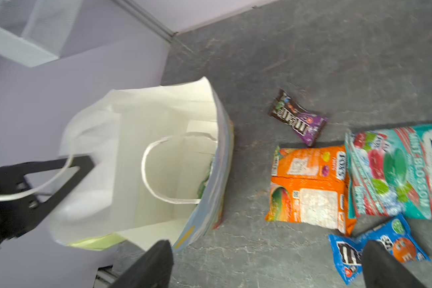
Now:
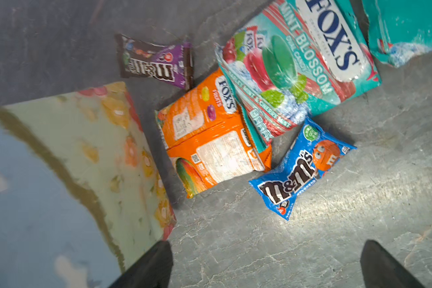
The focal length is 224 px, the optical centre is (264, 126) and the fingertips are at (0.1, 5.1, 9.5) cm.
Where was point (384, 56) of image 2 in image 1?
out of view
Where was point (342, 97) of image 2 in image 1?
out of view
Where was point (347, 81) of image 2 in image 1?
out of view
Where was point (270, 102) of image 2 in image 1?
[375, 188]
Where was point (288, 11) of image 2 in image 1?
[415, 139]
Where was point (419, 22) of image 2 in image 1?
out of view
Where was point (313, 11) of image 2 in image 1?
out of view
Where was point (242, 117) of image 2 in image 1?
[347, 186]
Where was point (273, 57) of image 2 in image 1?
[392, 161]
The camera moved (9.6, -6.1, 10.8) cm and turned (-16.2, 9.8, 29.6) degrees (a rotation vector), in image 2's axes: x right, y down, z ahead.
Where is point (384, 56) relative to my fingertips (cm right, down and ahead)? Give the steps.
Same point in image 1: out of view, so can't triangulate
Depth by eye ≈ 20.6 cm
Right of the camera ≈ 11.1 cm
Down from the camera ≈ -6.1 cm
From the fingertips = (right, down, depth) - fingertips = (11.1, -6.1, 20.6) - (0.1, 5.1, 9.5) = (11.0, -11.2, 11.1) cm
Between the fingers? no
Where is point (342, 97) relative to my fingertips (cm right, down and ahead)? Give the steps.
Same point in image 1: out of view, so can't triangulate
Depth by eye ≈ 22.8 cm
Right of the camera ≈ 8.0 cm
Down from the camera ≈ -2.7 cm
From the fingertips = (right, down, depth) - fingertips = (8.0, -2.7, 22.8) - (0.1, 5.1, 9.5) = (7.9, -7.8, 13.3) cm
Between the fingers? no
